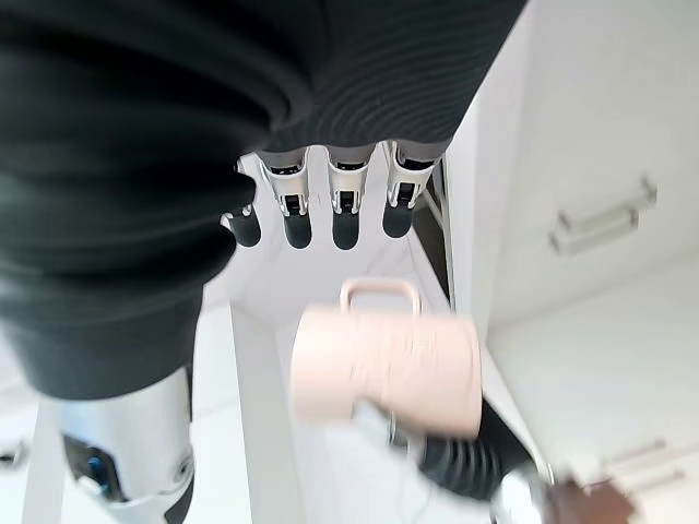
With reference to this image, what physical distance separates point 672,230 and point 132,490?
0.879 metres

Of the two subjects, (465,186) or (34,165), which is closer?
(34,165)

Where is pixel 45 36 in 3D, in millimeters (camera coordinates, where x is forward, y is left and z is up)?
(37, 32, 27)

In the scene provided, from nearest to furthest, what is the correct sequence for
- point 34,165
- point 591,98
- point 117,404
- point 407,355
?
point 34,165 → point 117,404 → point 407,355 → point 591,98

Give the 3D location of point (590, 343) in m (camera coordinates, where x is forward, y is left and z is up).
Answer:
(0.873, -0.647, -0.160)

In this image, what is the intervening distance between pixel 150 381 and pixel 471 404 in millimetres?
217

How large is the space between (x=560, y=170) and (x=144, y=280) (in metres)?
0.491

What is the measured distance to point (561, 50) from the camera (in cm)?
27.6

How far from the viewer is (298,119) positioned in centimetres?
7.5

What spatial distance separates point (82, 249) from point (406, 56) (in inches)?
2.54

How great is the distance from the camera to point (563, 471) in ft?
2.605

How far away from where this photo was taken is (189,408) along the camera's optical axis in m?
0.081

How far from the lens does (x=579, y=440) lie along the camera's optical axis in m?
0.805

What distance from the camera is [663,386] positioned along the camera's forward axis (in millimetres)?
794

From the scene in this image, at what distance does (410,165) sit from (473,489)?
235 millimetres

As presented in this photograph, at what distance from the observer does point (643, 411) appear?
78.8 centimetres

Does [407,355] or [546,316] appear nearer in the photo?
[407,355]

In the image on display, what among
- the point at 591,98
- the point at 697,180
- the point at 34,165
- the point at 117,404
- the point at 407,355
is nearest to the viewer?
the point at 34,165

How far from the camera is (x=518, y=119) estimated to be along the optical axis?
277 mm

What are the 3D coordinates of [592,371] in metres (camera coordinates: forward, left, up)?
(0.848, -0.634, -0.226)

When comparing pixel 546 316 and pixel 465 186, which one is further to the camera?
pixel 546 316

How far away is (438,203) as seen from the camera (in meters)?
0.602

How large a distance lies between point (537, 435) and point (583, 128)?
0.748 m
